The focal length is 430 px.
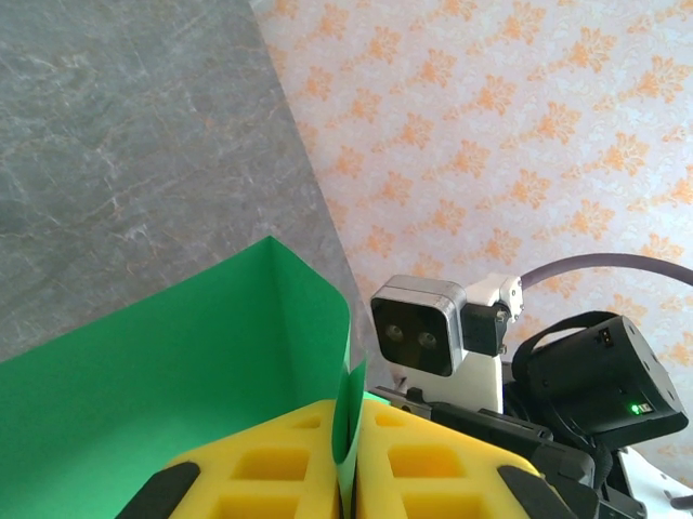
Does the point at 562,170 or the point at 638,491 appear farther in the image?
the point at 562,170

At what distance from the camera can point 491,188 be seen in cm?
63.5

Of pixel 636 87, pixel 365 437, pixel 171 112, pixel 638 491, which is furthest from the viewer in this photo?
pixel 636 87

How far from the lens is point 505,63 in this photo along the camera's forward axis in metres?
0.591

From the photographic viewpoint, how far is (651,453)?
60.1 centimetres

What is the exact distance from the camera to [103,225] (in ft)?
1.120

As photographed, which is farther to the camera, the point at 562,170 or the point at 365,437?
the point at 562,170

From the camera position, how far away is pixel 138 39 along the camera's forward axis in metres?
0.434

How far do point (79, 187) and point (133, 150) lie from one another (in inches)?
2.84

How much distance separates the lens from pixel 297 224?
58.8cm

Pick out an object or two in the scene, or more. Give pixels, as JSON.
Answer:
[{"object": "paper", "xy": [161, 369]}]

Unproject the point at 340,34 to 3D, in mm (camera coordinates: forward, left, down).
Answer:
(680, 1, -364)

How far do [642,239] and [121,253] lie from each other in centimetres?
62.4

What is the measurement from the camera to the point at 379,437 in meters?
0.071

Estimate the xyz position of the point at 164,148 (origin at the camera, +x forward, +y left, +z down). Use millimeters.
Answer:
(420, 176, -111)

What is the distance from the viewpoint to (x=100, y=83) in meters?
0.378

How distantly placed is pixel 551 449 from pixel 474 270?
1.687ft

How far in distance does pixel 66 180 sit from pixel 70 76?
9.9cm
